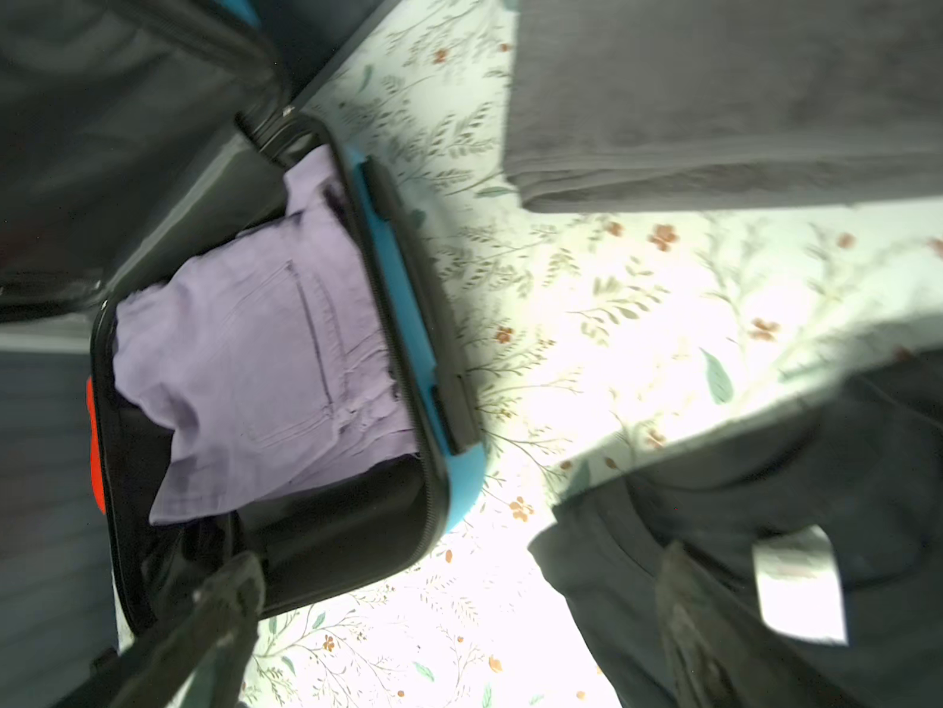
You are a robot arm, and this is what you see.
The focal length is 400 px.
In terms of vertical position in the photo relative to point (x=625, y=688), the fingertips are further up.
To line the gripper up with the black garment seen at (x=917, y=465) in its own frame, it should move 21 cm to the right and 4 cm down.
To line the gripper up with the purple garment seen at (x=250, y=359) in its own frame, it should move 19 cm to the left and 8 cm down.
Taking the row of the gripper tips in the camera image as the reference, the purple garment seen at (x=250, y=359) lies above it.
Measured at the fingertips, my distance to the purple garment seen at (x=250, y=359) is 33 cm.
